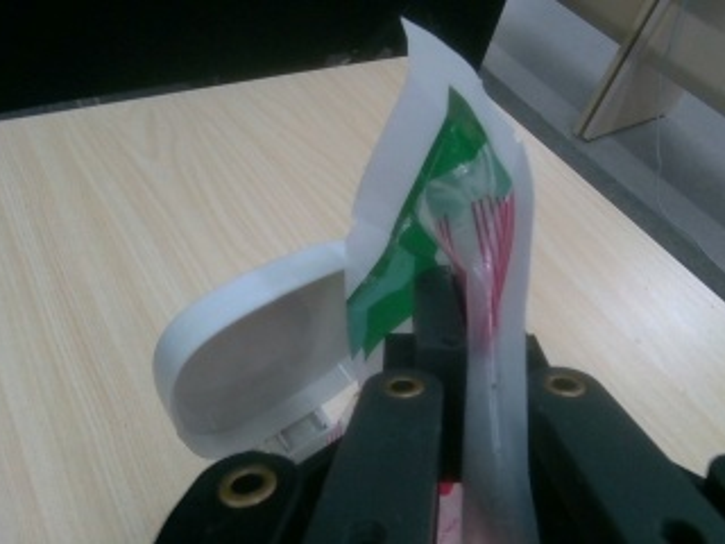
Operator: Where in the image can you see the lid?
Robot: column 250, row 350
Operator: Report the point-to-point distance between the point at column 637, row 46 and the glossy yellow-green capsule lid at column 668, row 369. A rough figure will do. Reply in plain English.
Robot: I don't see the glossy yellow-green capsule lid anywhere in the frame.
